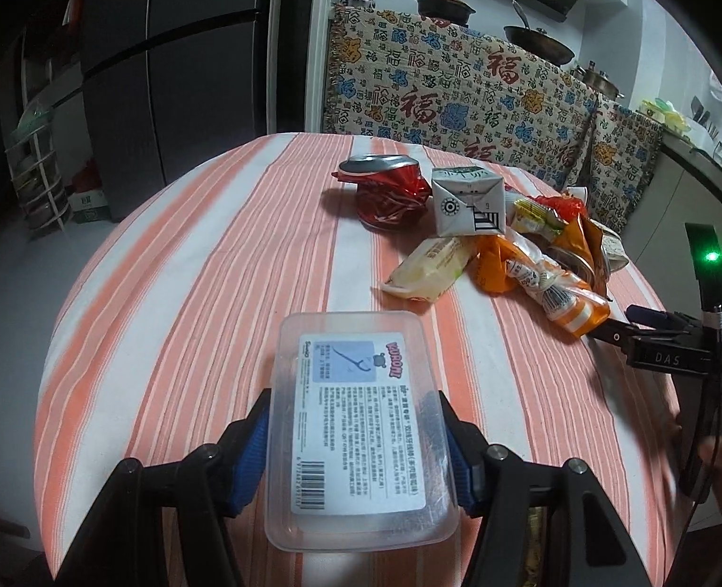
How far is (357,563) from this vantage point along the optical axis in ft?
0.244

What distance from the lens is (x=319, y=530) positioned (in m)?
0.063

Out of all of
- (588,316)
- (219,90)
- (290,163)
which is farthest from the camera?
(219,90)

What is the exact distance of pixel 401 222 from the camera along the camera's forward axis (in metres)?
0.213

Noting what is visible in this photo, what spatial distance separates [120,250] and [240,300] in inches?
5.16

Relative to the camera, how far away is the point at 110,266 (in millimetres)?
160

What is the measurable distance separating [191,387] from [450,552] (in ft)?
0.455

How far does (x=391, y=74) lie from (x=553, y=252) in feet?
2.704

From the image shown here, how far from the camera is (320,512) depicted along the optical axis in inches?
2.64

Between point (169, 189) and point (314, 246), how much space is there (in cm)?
19.5

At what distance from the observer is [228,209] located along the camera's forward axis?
224mm

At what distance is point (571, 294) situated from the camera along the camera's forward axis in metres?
0.161

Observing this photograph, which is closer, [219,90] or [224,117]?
[219,90]

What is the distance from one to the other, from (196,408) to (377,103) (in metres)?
0.956

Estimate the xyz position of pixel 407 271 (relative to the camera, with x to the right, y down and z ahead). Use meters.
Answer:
(0.026, -0.013, 0.164)

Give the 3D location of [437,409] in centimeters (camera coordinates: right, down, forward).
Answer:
(2.7, 4.0, 9.4)

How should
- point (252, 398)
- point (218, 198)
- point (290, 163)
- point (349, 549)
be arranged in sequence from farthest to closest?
point (290, 163) > point (218, 198) > point (252, 398) > point (349, 549)

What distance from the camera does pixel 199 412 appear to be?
108 millimetres

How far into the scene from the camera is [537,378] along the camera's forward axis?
0.144 metres

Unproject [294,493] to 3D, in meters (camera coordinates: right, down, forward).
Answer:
(-0.020, 0.060, 0.071)

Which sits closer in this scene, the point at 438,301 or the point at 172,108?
the point at 438,301

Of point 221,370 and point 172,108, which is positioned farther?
point 172,108
